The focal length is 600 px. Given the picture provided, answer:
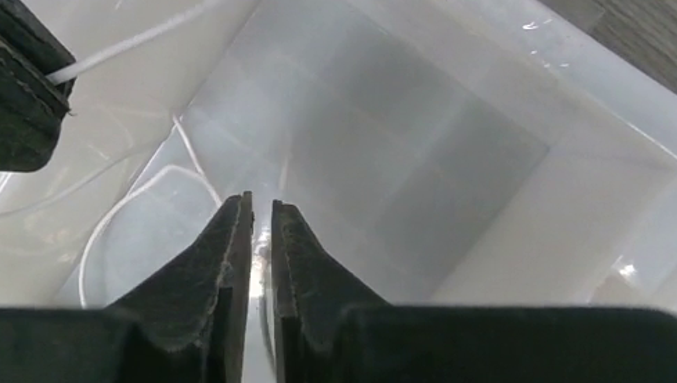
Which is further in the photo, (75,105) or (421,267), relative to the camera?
(421,267)

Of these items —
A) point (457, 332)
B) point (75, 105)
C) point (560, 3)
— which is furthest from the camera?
point (560, 3)

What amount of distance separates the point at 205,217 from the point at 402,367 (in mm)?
168

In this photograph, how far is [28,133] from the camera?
87 millimetres

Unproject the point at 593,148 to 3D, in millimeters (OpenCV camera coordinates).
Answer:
(48, -9, 120)

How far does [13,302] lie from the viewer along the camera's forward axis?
0.572 ft

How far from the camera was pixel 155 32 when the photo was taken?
5.30 inches

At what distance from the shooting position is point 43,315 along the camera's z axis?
33 mm

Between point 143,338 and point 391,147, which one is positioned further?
point 391,147

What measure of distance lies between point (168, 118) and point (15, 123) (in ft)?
0.338

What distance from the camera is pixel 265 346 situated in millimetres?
199

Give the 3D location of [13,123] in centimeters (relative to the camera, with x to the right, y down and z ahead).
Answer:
(-4.8, -1.0, 8.4)

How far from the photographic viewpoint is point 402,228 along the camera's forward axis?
193 millimetres

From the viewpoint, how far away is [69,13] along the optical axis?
115 mm

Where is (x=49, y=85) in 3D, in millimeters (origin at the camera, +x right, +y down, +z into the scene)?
(-44, -16, 85)

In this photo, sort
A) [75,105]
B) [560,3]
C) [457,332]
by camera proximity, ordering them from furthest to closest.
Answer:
1. [560,3]
2. [75,105]
3. [457,332]

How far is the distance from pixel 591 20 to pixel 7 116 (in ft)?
0.541

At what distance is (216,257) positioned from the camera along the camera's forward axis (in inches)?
4.05

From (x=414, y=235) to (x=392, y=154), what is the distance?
0.087 ft

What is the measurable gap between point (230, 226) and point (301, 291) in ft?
0.120

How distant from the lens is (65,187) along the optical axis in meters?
0.154
